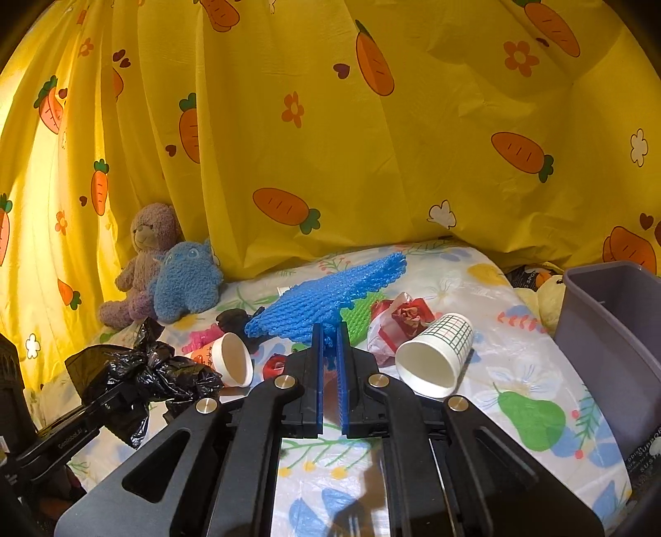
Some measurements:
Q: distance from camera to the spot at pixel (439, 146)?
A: ~16.3 in
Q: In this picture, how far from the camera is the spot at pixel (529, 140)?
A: ~14.3 in
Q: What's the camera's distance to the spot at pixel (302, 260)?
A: ~24.0 in
